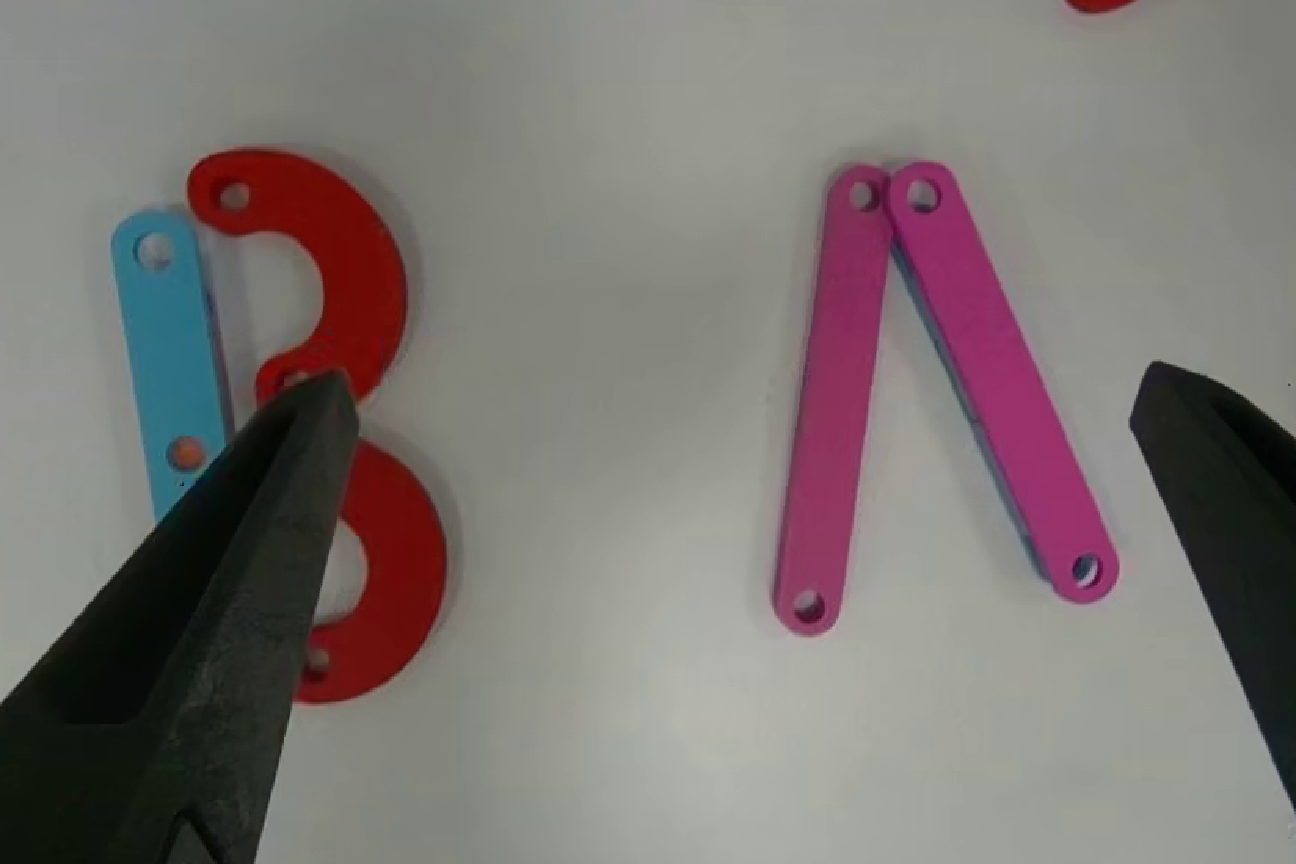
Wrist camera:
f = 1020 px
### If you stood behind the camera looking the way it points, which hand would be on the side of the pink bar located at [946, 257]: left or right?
Right

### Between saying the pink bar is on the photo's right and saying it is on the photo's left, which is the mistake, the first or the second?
The second

